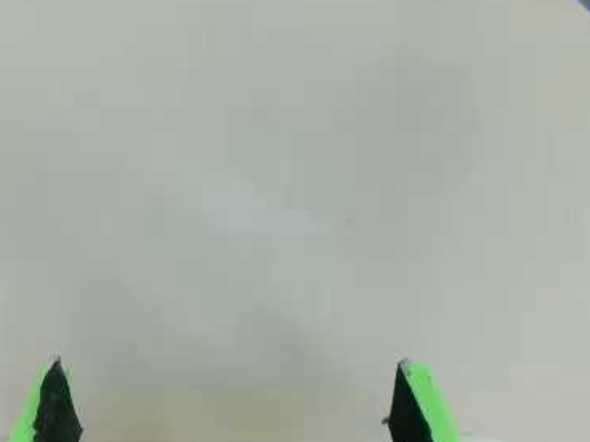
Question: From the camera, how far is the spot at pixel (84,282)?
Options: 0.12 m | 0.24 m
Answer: 0.24 m

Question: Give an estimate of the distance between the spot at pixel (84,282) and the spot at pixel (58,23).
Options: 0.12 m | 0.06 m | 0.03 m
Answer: 0.12 m

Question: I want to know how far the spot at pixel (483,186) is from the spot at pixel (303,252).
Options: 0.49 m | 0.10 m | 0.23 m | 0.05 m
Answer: 0.10 m

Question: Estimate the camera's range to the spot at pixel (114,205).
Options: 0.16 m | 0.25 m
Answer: 0.25 m

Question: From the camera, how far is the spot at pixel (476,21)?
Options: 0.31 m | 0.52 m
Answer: 0.31 m

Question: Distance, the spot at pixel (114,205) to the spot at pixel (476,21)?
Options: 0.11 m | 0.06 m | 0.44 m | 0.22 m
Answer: 0.22 m

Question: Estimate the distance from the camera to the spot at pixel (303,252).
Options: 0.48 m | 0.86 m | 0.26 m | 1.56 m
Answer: 0.26 m

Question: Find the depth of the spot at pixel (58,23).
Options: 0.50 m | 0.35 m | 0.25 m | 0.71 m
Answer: 0.25 m

